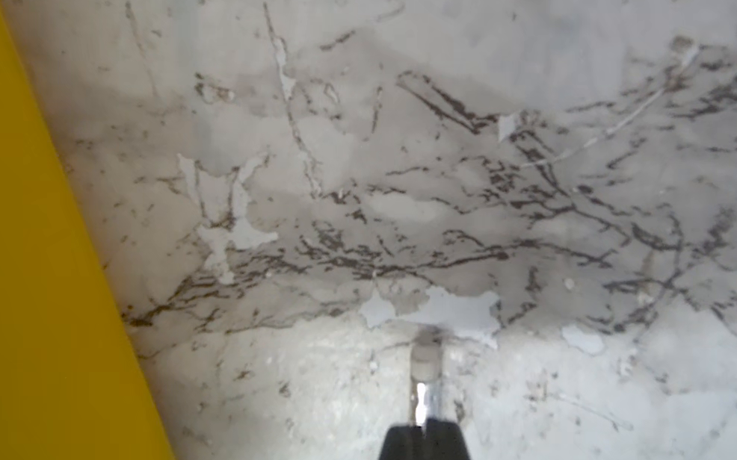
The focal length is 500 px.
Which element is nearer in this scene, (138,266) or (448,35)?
(448,35)

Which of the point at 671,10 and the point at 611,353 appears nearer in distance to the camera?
the point at 671,10

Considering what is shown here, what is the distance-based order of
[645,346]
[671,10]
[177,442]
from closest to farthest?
[671,10], [645,346], [177,442]

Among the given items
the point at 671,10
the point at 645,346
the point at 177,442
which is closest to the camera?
the point at 671,10

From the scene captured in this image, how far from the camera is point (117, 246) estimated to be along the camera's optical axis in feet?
0.417

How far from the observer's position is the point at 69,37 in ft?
0.378

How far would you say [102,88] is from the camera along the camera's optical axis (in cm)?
11.7

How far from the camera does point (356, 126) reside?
11.1 centimetres

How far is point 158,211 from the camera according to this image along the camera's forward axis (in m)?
0.123

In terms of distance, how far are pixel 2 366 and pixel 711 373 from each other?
0.145 m

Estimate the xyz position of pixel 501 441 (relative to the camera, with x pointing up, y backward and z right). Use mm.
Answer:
(-48, -127, 33)

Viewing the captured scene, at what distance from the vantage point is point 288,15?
10.7 cm

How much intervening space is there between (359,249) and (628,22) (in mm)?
75

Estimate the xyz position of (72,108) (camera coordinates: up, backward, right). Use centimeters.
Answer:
(2.7, -11.9, -6.7)

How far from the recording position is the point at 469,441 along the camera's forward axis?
5.05 inches

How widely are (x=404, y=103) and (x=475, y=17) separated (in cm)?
2.3

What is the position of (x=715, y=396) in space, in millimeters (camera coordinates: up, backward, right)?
(-36, -117, 82)

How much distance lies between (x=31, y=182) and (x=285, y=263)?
0.177 ft

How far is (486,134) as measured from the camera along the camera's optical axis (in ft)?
0.354

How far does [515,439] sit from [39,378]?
102 millimetres

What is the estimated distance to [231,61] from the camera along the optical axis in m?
0.111

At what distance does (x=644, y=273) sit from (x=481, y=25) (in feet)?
0.210

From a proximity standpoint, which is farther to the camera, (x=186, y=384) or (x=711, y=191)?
(x=186, y=384)
